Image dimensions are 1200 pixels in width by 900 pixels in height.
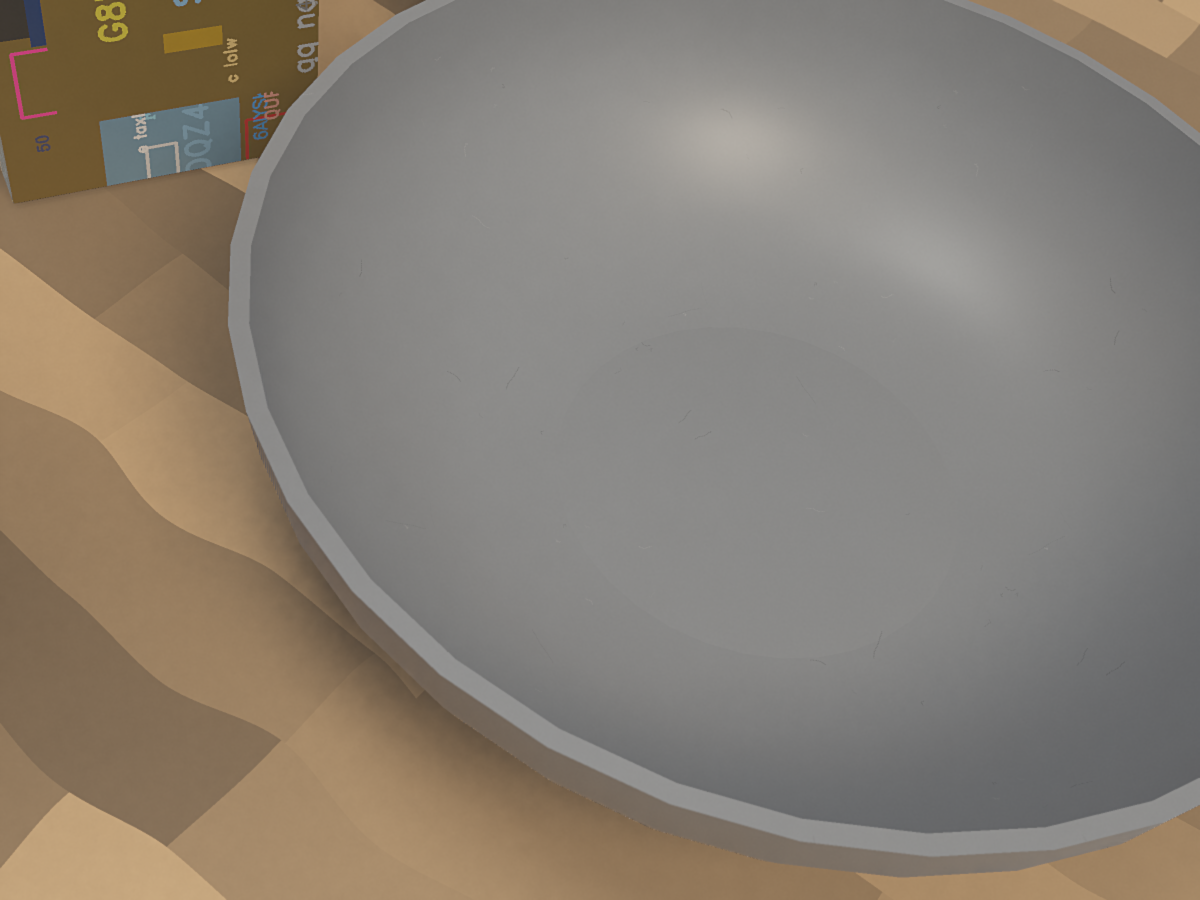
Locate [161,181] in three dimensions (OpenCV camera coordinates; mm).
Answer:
(-89, -55, 311)

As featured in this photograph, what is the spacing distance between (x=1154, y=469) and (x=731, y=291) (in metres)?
0.088

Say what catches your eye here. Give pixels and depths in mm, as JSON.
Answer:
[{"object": "bowl", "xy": [753, 412], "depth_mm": 292}]

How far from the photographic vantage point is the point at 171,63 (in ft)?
0.954

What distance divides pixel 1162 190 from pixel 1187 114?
0.337 ft

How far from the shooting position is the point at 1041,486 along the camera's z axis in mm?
289

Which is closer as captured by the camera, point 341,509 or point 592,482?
point 341,509

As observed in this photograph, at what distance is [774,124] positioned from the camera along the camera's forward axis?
1.035 ft

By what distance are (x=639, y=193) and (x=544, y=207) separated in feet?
0.071

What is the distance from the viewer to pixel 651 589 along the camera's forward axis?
0.864 feet

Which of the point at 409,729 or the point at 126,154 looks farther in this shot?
the point at 126,154

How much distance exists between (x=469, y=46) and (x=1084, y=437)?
0.138 metres

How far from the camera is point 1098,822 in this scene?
19.3 centimetres

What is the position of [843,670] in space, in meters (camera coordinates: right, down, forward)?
(0.041, 0.037, 0.259)

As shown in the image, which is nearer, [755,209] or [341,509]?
[341,509]

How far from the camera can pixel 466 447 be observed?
0.895 ft

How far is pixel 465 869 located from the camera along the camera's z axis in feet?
0.760

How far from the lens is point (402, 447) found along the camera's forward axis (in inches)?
10.31
